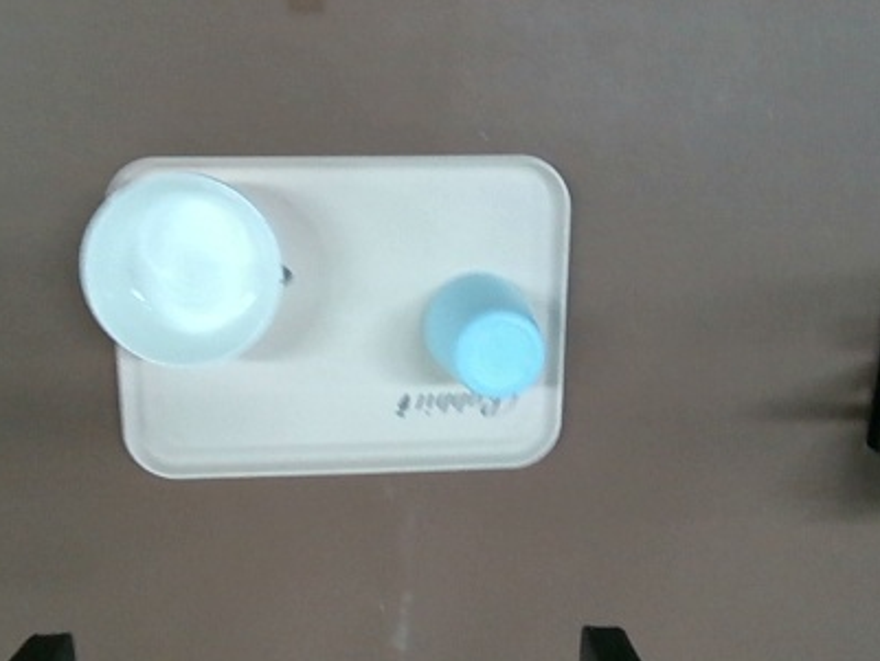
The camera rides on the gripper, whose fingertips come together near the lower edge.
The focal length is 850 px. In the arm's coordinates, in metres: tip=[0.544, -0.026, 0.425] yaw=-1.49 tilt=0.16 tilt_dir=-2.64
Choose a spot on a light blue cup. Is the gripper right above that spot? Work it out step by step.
Light blue cup: at (483, 337)
Spot straight below the gripper: (329, 269)
Error right in the picture: about 0.091 m
Error up in the picture: about -0.028 m
Picture right, in the arm's axes = (cos(yaw), sin(yaw)) = (cos(-1.49), sin(-1.49)) = (0.081, -0.997)
Picture up, in the arm's axes = (-sin(yaw), cos(yaw)) = (0.997, 0.081)
Move = error right * picture right + error up * picture up = 0.091 * (0.081, -0.997) + (-0.028) * (0.997, 0.081) = (-0.021, -0.093) m
Goal = tip + move = (0.544, -0.026) + (-0.021, -0.093) = (0.523, -0.119) m
Distance to move = sqrt((-0.021)^2 + (-0.093)^2) = 0.095 m
Lined up (within 0.02 m)? 0.095 >= 0.02, so no
